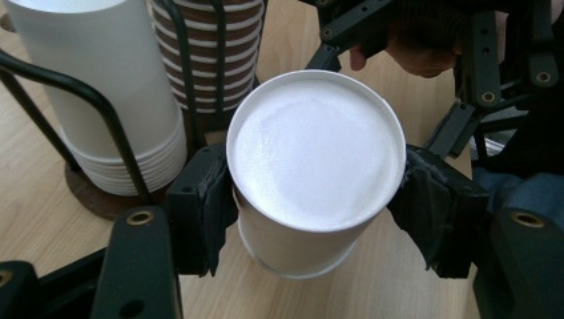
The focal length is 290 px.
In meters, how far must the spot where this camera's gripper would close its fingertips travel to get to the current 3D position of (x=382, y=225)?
0.161

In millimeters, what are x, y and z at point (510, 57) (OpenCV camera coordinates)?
(122, -54, 153)

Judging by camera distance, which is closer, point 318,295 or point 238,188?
point 238,188

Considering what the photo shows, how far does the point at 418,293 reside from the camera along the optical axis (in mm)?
219

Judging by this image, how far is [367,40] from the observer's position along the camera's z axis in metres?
0.188

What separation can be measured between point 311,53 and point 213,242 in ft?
1.106

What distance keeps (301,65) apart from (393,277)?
253 mm

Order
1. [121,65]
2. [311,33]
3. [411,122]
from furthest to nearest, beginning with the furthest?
[311,33], [411,122], [121,65]

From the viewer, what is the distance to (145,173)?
0.637ft

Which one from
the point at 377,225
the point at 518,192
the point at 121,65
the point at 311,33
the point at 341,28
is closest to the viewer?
the point at 121,65

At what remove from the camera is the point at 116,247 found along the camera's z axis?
0.060m

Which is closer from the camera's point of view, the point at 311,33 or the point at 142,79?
the point at 142,79

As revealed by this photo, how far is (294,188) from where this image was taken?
0.278 feet

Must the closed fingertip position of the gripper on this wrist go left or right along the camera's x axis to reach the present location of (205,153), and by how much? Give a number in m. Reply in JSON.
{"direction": "left", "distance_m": 0.035}

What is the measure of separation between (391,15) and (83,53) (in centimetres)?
15.9

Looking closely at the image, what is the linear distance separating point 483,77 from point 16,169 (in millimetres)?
316

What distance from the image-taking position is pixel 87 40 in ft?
0.407

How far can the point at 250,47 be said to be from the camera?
9.37 inches

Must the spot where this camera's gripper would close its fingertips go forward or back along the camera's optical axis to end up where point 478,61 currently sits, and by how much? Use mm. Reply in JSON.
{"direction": "forward", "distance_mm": 26}

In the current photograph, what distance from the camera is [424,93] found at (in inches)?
14.37

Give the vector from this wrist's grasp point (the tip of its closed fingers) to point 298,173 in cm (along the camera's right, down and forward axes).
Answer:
(-0.5, -0.3, -2.7)

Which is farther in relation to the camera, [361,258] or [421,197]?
[361,258]

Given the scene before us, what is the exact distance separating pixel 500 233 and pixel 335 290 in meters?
0.167

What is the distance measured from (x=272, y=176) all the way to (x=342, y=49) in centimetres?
11.6

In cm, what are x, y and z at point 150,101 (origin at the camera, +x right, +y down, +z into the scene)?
(-7.6, -3.4, 16.7)

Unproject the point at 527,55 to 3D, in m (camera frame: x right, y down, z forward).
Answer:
(0.121, -0.052, 0.142)

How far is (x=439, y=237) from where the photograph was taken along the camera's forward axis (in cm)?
7.7
